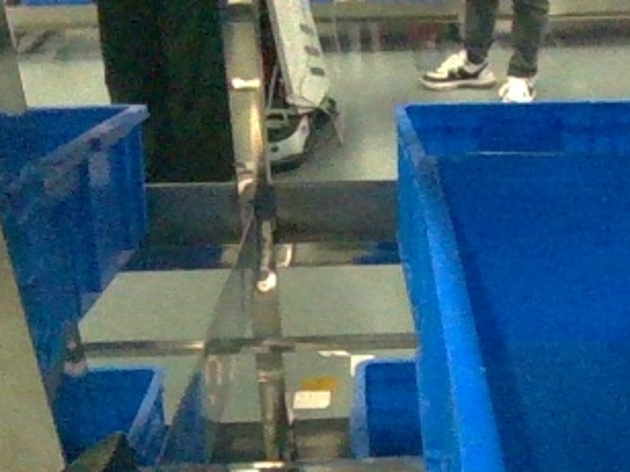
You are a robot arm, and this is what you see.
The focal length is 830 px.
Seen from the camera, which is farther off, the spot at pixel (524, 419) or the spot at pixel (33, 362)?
spot at pixel (524, 419)
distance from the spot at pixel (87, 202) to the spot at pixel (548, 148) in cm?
52.8
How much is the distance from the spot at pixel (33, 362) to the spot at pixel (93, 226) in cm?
58.2
